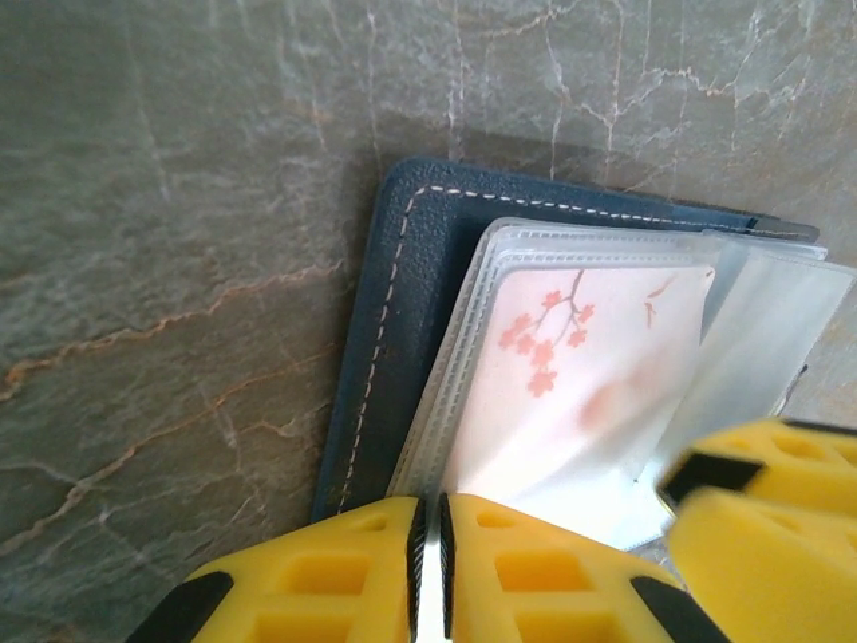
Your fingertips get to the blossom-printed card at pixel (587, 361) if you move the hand one inch right, one inch up and one inch forward.
